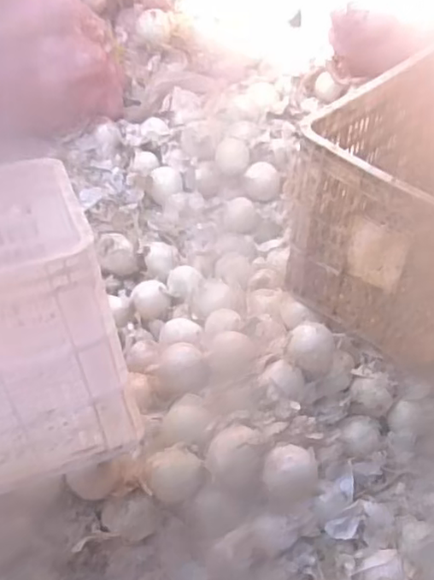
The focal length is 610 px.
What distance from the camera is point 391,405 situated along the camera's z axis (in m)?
0.969

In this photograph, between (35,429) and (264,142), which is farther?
(264,142)

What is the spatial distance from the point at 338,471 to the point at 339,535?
0.306 feet

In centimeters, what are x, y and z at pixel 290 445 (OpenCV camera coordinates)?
(10.6, 22.4, 84.8)

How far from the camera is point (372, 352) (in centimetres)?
101.0

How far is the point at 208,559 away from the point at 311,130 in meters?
0.630

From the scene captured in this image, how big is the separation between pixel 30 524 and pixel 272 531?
1.099ft

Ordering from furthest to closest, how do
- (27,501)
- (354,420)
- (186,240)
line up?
(186,240)
(354,420)
(27,501)

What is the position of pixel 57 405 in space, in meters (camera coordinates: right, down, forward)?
(-0.191, 0.143, 0.754)

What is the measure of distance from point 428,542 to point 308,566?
0.601ft

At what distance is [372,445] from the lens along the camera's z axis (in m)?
0.930

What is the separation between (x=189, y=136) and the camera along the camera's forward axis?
1477 mm

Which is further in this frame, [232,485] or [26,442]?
[232,485]

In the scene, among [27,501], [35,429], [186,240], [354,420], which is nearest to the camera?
[35,429]

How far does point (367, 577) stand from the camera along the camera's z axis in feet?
2.545

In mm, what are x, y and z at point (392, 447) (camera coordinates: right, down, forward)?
(289, 259, 946)

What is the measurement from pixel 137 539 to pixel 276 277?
58.0 cm

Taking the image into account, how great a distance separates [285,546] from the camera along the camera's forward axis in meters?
0.809

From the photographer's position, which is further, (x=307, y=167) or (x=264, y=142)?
(x=264, y=142)

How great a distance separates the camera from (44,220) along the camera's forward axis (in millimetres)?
973

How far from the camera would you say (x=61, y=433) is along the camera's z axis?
776 millimetres

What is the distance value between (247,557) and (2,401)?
0.390 m

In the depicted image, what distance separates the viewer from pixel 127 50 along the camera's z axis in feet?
5.154
